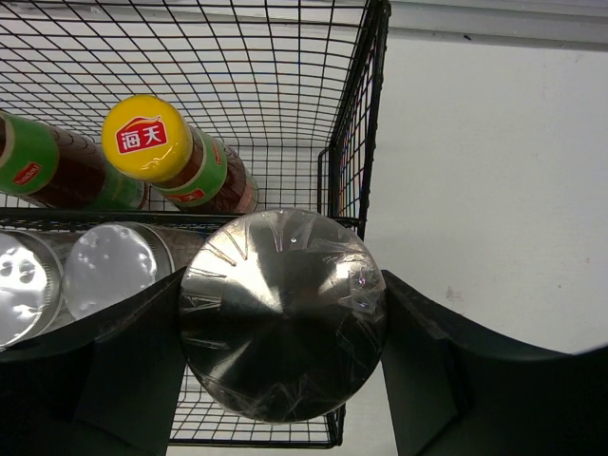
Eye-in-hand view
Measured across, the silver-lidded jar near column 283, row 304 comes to 6.4 centimeters.
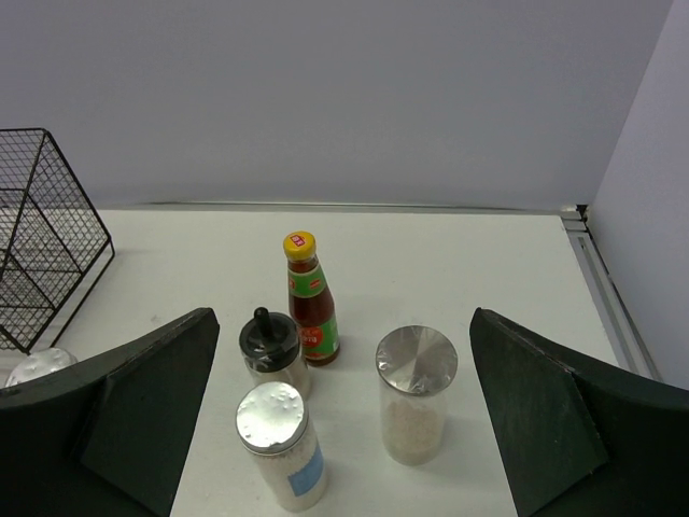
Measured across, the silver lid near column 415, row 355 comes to 6.6 centimeters.
